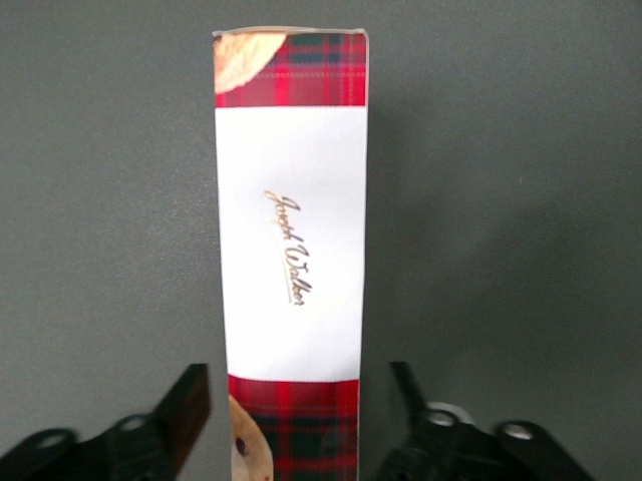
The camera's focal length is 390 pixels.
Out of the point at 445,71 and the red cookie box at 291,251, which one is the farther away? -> The point at 445,71
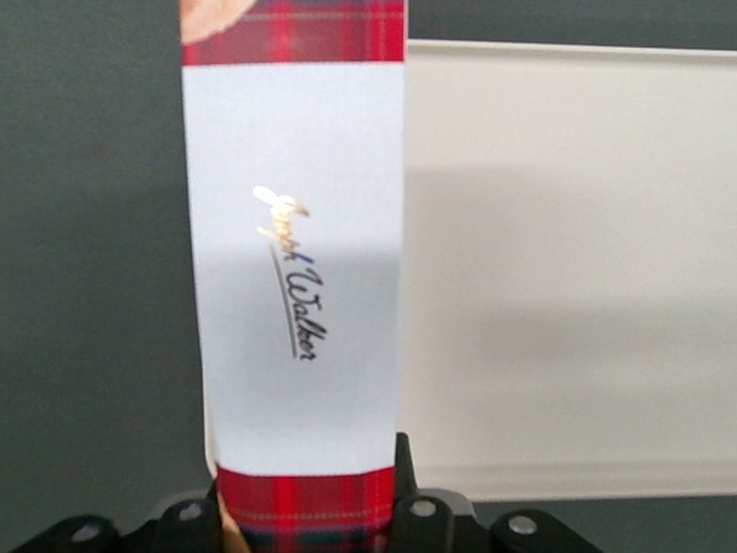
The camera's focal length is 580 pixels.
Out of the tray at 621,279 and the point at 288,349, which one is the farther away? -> The tray at 621,279
